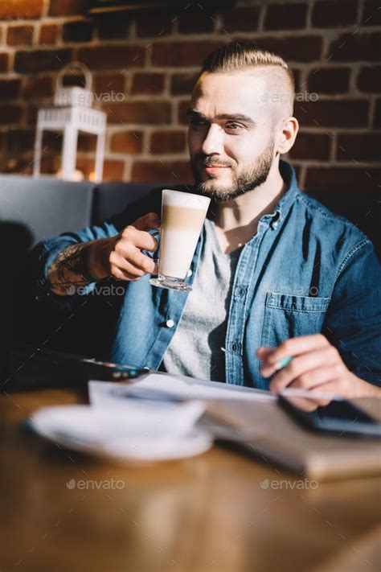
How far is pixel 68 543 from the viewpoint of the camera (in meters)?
0.42

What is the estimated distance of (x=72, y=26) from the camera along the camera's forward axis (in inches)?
105

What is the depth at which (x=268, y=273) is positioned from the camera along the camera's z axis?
1.48m

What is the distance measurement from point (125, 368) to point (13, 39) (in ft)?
8.42

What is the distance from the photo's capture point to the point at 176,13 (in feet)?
7.89

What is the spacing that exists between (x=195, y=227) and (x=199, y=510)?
838 mm

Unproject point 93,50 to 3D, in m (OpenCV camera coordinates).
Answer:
(-0.47, -1.15, 2.63)

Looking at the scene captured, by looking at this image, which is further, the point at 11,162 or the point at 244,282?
the point at 11,162

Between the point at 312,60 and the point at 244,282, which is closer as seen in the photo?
the point at 244,282

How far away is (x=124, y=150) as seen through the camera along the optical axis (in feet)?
8.43

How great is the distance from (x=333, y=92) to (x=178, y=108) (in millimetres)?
692

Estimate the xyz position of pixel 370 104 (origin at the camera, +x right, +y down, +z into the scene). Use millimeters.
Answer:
(680, -685, 2043)

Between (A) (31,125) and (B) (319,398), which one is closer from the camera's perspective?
(B) (319,398)

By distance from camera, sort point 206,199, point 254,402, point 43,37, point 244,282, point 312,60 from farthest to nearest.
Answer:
point 43,37 > point 312,60 > point 244,282 > point 206,199 > point 254,402

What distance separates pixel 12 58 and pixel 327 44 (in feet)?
5.49

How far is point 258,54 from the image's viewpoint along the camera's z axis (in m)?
1.60

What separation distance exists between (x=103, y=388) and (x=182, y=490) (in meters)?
0.26

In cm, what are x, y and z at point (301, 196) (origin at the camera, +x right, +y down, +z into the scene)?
(34, -27, 163)

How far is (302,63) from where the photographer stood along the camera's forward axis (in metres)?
2.14

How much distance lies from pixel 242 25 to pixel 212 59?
0.79 meters

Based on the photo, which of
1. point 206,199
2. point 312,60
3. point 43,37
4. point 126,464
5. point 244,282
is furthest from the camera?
point 43,37

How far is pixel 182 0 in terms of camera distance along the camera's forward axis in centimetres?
237
